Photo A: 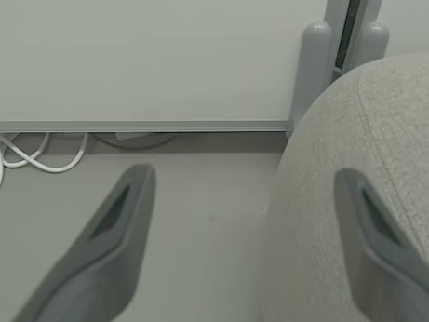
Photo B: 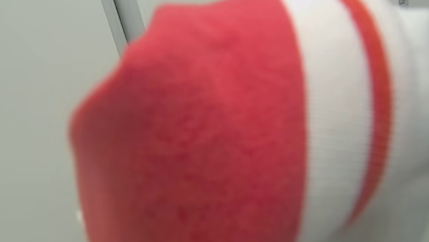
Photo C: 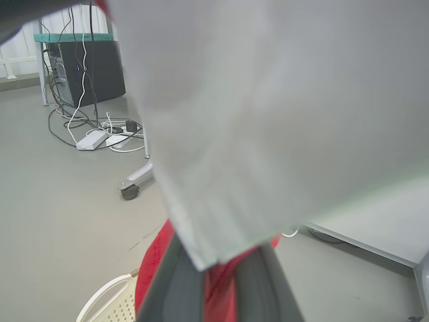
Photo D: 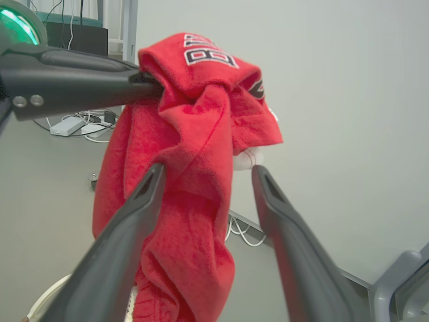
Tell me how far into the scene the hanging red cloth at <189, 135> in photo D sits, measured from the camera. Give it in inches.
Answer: 3.5 inches.
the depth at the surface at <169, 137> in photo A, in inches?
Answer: 30.6 inches.
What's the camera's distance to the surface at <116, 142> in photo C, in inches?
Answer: 47.9 inches.
